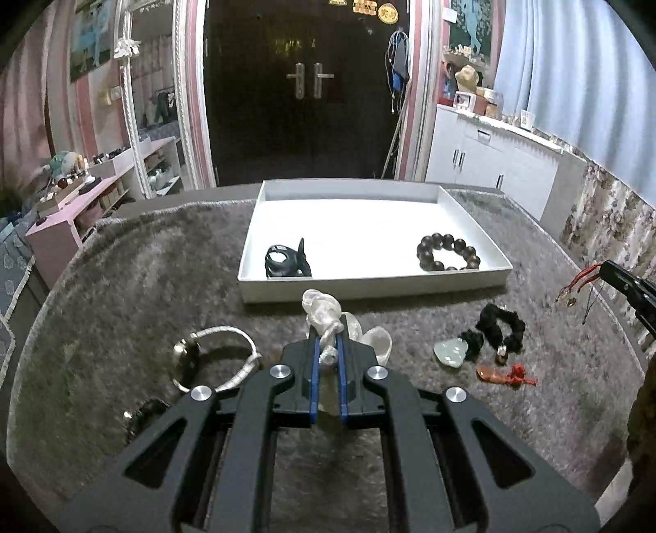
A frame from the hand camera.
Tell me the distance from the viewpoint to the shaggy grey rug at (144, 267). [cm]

28.3 cm, roughly.

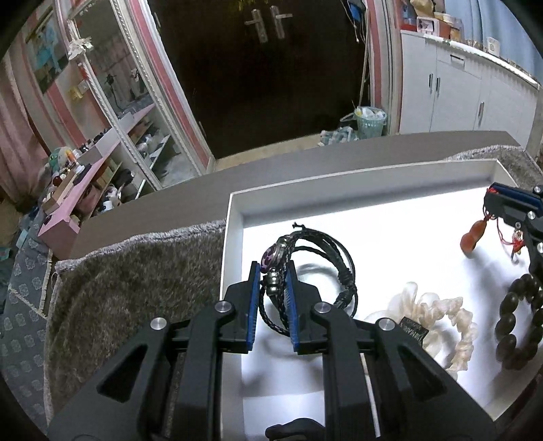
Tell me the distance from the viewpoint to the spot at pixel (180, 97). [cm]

121.5 cm, roughly.

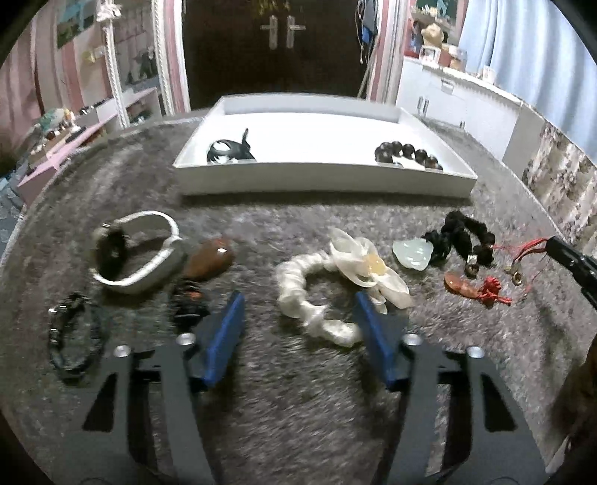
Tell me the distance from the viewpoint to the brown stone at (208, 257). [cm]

14.9 cm, roughly.

